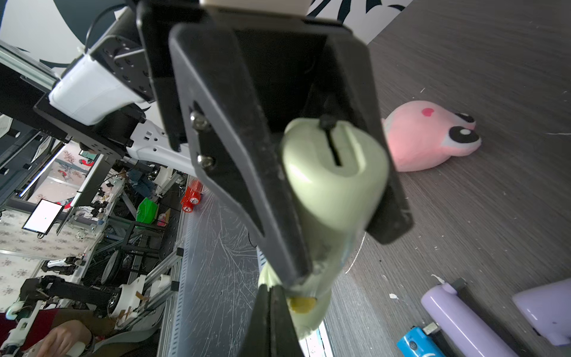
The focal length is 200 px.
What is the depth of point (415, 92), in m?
0.383
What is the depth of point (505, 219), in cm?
23.6
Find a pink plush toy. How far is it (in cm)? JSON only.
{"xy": [429, 134], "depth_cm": 25.9}
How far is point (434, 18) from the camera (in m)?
0.425
